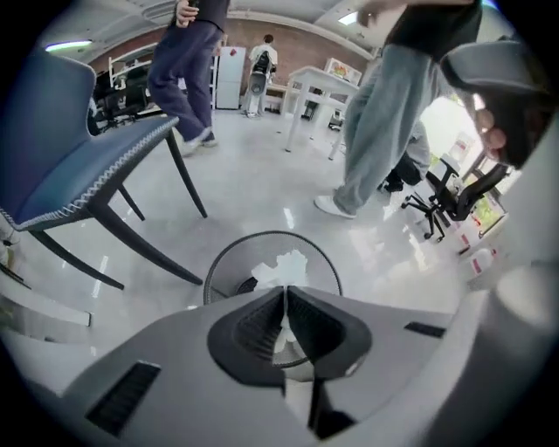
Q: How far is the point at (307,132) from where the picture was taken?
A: around 200.7 cm
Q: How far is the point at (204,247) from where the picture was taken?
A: around 47.9 cm
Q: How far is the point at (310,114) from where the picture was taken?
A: around 296.0 cm
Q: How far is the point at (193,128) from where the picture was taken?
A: around 73.8 cm
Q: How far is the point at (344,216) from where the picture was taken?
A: around 78.1 cm
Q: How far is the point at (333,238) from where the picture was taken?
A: around 65.4 cm
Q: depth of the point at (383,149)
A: around 41.5 cm
